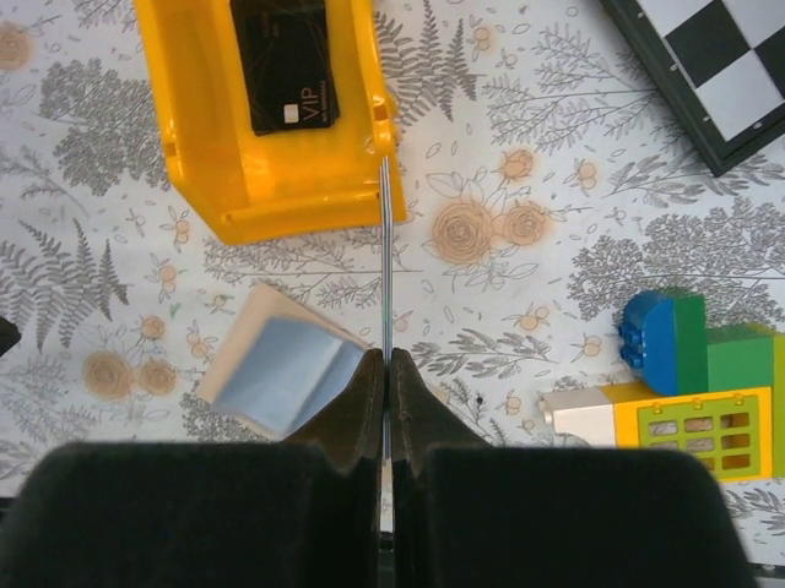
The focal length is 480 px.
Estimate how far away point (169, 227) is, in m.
0.341
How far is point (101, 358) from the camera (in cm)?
36.6
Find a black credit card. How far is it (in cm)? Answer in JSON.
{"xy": [282, 33], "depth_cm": 30.1}
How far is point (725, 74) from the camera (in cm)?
27.4
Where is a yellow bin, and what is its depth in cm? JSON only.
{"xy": [279, 184], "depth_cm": 32.6}
